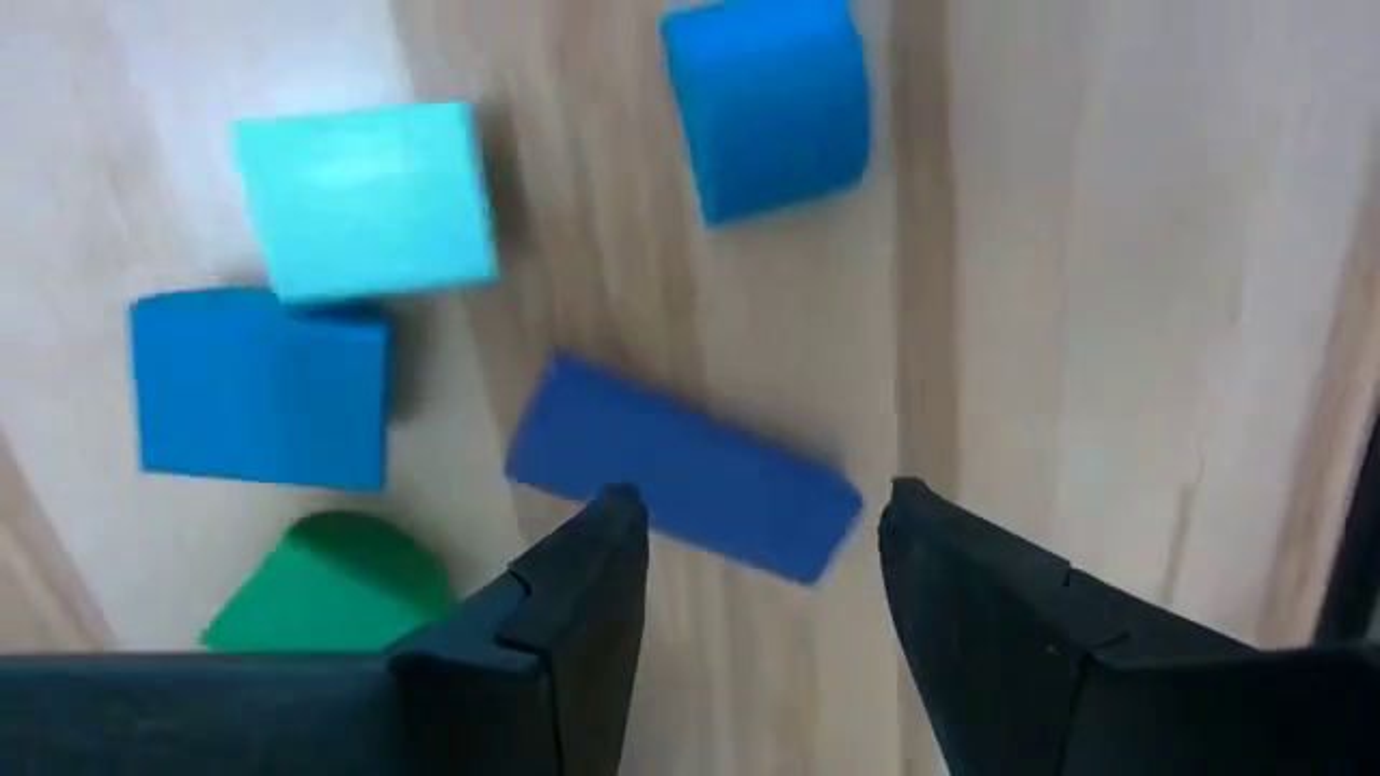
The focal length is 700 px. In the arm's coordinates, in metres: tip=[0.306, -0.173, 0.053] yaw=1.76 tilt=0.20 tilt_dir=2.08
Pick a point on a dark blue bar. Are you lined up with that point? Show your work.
Dark blue bar: at (678, 468)
Spot straight below the gripper: (710, 433)
Offset right in the picture ≈ -0.007 m
Offset up in the picture ≈ -0.007 m
Picture right, in the arm's axes = (cos(yaw), sin(yaw)) = (cos(1.76), sin(1.76)) = (-0.188, 0.982)
Picture up, in the arm's axes = (-sin(yaw), cos(yaw)) = (-0.982, -0.188)
Move = offset right × picture right + offset up × picture up = -0.007 × (-0.188, 0.982) + (-0.007) × (-0.982, -0.188) = (0.008, -0.006) m
Goal = tip + move = (0.306, -0.173) + (0.008, -0.006) = (0.314, -0.179) m
Distance to move = √(0.008² + (-0.006)²) = 0.010 m
Lined up (within 0.02 m)? 0.010 < 0.02, so yes
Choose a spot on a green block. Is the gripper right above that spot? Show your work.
Green block: at (326, 587)
Spot straight below the gripper: (710, 433)
Offset right in the picture ≈ -0.077 m
Offset up in the picture ≈ -0.022 m
Picture right, in the arm's axes = (cos(yaw), sin(yaw)) = (cos(1.76), sin(1.76)) = (-0.188, 0.982)
Picture up, in the arm's axes = (-sin(yaw), cos(yaw)) = (-0.982, -0.188)
Move = offset right × picture right + offset up × picture up = -0.077 × (-0.188, 0.982) + (-0.022) × (-0.982, -0.188) = (0.036, -0.071) m
Goal = tip + move = (0.306, -0.173) + (0.036, -0.071) = (0.342, -0.244) m
Distance to move = √(0.036² + (-0.071)²) = 0.080 m
Lined up (within 0.02 m)? 0.080 ≥ 0.02, so no
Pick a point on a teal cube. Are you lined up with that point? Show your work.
Teal cube: at (363, 199)
Spot straight below the gripper: (710, 433)
Offset right in the picture ≈ -0.059 m
Offset up in the picture ≈ 0.049 m
Picture right, in the arm's axes = (cos(yaw), sin(yaw)) = (cos(1.76), sin(1.76)) = (-0.188, 0.982)
Picture up, in the arm's axes = (-sin(yaw), cos(yaw)) = (-0.982, -0.188)
Move = offset right × picture right + offset up × picture up = -0.059 × (-0.188, 0.982) + 0.049 × (-0.982, -0.188) = (-0.037, -0.067) m
Goal = tip + move = (0.306, -0.173) + (-0.037, -0.067) = (0.269, -0.240) m
Distance to move = √((-0.037)² + (-0.067)²) = 0.077 m
Lined up (within 0.02 m)? 0.077 ≥ 0.02, so no
